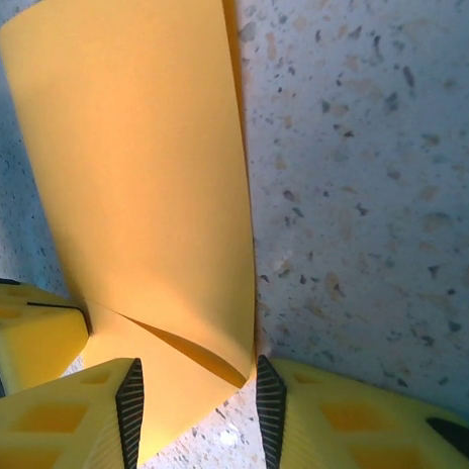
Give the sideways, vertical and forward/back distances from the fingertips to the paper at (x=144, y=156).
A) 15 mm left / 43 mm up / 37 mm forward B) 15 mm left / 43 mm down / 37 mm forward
A
